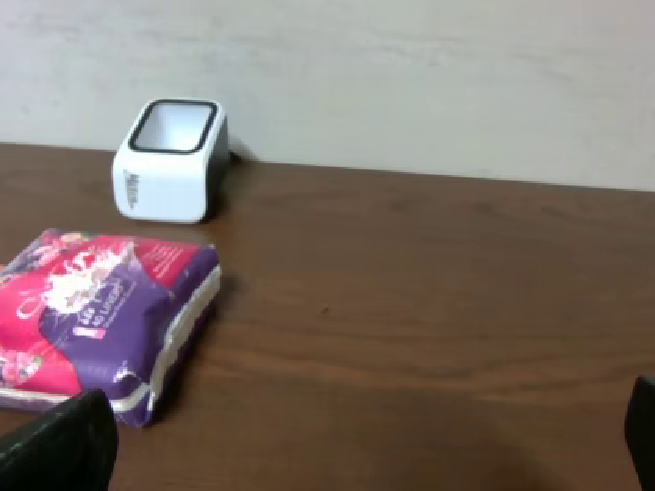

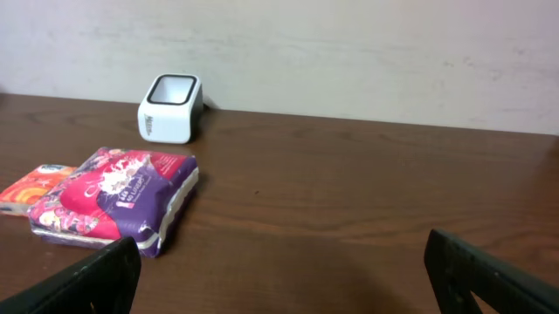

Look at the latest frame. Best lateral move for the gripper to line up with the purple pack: left.
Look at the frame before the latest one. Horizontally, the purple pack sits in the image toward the left.
